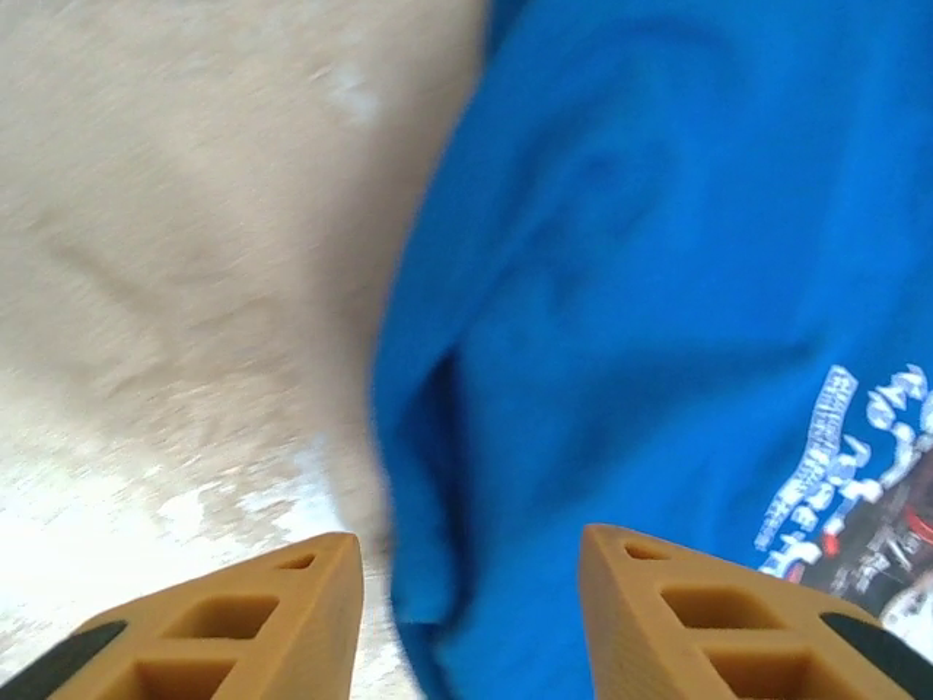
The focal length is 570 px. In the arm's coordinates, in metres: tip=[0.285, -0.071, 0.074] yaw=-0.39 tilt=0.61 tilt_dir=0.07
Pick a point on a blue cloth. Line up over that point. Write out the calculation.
Blue cloth: at (659, 328)
Spot straight below the gripper: (339, 442)
Offset right in the picture ≈ 0.101 m
Offset up in the picture ≈ 0.023 m
Picture right, in the arm's axes = (cos(yaw), sin(yaw)) = (cos(-0.39), sin(-0.39)) = (0.925, -0.380)
Picture up, in the arm's axes = (-sin(yaw), cos(yaw)) = (0.380, 0.925)
Move = offset right × picture right + offset up × picture up = 0.101 × (0.925, -0.380) + 0.023 × (0.380, 0.925) = (0.102, -0.017) m
Target = tip + move = (0.285, -0.071) + (0.102, -0.017) = (0.387, -0.088) m
Length of the move = √(0.102² + (-0.017)²) = 0.103 m
Lined up before the move (within 0.02 m)? 0.103 ≥ 0.02, so no
